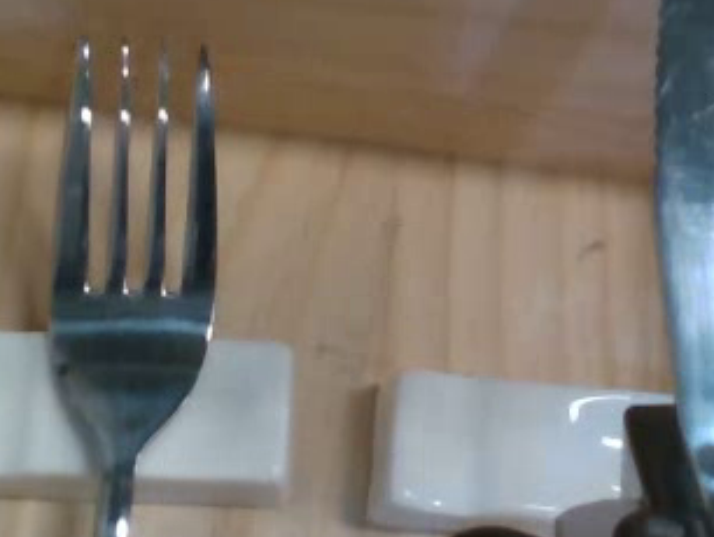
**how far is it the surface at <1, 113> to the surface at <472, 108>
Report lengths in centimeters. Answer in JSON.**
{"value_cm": 10.9}

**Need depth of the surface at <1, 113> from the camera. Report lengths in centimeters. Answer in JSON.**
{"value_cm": 33.4}

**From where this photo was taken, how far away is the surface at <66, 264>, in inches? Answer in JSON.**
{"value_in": 11.6}

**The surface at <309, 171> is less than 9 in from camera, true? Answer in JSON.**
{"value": false}

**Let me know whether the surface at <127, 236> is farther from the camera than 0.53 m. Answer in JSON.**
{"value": false}

